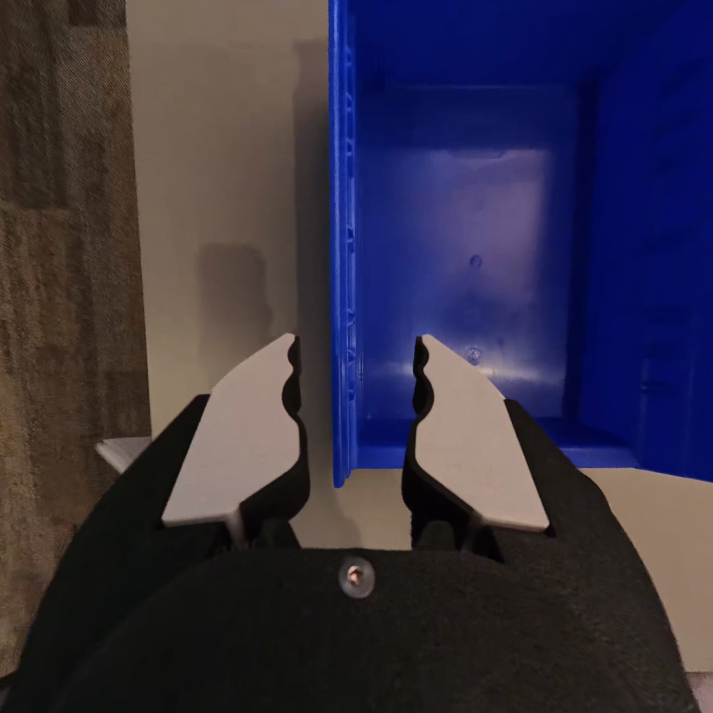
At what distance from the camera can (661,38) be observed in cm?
19.1

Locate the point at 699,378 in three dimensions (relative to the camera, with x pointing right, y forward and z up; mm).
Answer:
(197, 177, -12)

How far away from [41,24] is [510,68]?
1436 millimetres

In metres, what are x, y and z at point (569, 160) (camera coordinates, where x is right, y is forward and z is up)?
(0.167, 0.243, 0.153)

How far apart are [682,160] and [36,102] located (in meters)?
1.493

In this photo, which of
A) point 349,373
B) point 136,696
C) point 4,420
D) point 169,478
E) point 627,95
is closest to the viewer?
point 136,696

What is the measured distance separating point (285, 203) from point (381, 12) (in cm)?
12.6

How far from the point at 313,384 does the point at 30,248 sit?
1242 millimetres

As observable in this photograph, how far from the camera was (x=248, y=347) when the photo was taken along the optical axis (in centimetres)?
25.9

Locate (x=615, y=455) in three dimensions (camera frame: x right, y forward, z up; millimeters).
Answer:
(178, 212, -68)

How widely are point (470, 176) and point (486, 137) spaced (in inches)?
1.23

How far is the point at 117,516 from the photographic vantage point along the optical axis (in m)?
0.061

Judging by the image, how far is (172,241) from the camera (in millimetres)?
253

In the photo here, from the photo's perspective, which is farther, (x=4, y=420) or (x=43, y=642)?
(x=4, y=420)

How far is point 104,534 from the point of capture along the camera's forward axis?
2.30 inches

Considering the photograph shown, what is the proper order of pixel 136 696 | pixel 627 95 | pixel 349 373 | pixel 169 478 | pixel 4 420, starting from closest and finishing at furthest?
pixel 136 696 < pixel 169 478 < pixel 349 373 < pixel 627 95 < pixel 4 420

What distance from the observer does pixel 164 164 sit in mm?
248

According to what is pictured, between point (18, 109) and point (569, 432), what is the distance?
156.1 cm

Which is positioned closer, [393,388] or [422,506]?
[422,506]

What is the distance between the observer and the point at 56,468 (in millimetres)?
1032

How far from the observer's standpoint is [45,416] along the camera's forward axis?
101.7cm

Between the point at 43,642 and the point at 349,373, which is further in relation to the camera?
the point at 349,373

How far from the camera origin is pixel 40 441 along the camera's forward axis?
102.5cm
